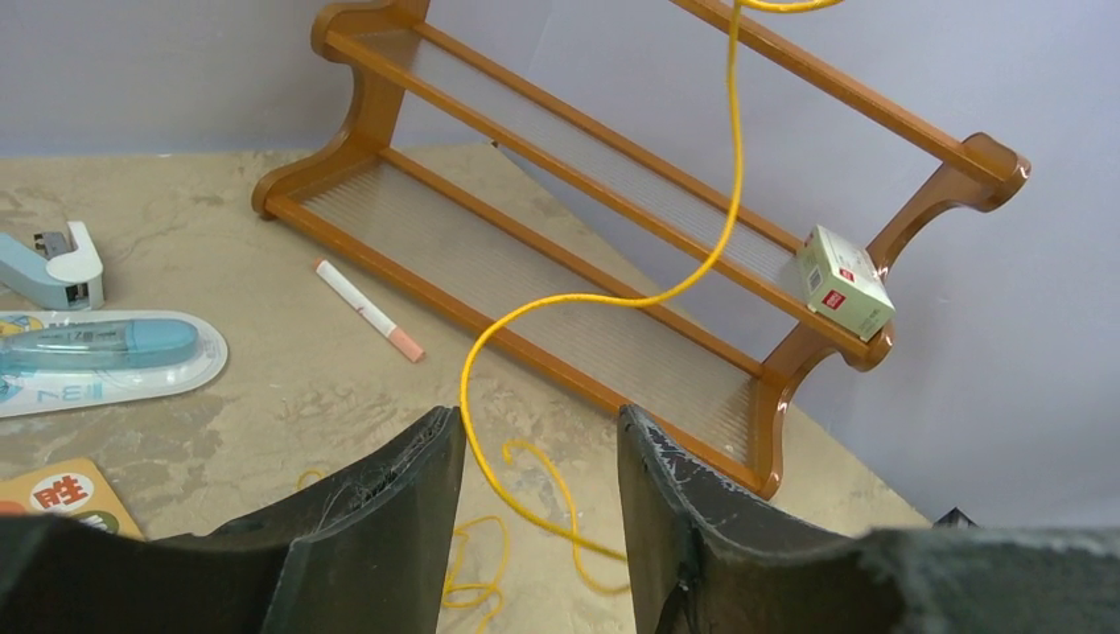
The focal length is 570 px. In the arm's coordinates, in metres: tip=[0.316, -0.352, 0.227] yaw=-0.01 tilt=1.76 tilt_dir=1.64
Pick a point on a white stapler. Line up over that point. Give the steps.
White stapler: at (56, 278)
Where the gripper would land: below the image
Offset right in the image ~ -0.242 m
Offset up in the image ~ 0.178 m
Image right, in the arm's axes = (cos(yaw), sin(yaw)) = (cos(-0.01), sin(-0.01)) = (1.000, -0.010)
Image up, in the arm's axes = (-sin(yaw), cos(yaw)) = (0.010, 1.000)
Move = offset right * image right + offset up * image up = -0.242 * (1.000, -0.010) + 0.178 * (0.010, 1.000) = (-0.240, 0.180) m
New position = tip + move = (0.316, -0.352) + (-0.240, 0.180) = (0.076, -0.172) m
Distance to move = sqrt((-0.240)**2 + 0.180**2) = 0.300 m
Lined up to begin with (within 0.02 m)? 0.300 >= 0.02, so no
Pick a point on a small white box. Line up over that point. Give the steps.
Small white box: at (845, 293)
Where the gripper would land: below the image
Offset right in the image ~ 0.243 m
Offset up in the image ~ 0.243 m
Image right, in the arm's axes = (cos(yaw), sin(yaw)) = (cos(-0.01), sin(-0.01)) = (1.000, -0.010)
Image up, in the arm's axes = (-sin(yaw), cos(yaw)) = (0.010, 1.000)
Move = offset right * image right + offset up * image up = 0.243 * (1.000, -0.010) + 0.243 * (0.010, 1.000) = (0.245, 0.241) m
New position = tip + move = (0.316, -0.352) + (0.245, 0.241) = (0.561, -0.111) m
Distance to move = sqrt(0.245**2 + 0.241**2) = 0.344 m
Lined up to begin with (within 0.02 m)? 0.344 >= 0.02, so no
